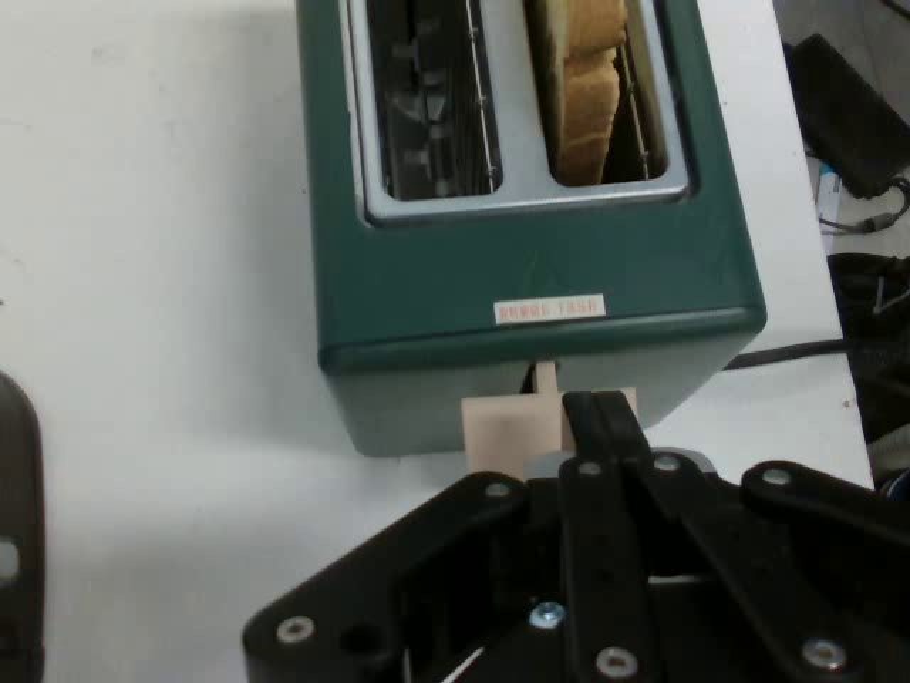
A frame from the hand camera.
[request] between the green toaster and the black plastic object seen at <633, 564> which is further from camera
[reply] the green toaster
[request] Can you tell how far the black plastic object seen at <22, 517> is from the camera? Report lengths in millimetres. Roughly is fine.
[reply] 347 mm
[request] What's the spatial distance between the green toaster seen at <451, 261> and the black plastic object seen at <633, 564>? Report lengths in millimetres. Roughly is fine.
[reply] 133 mm
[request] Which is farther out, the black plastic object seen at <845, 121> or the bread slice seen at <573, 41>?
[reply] the black plastic object
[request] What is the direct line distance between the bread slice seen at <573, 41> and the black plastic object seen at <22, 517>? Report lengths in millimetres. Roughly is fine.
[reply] 281 mm
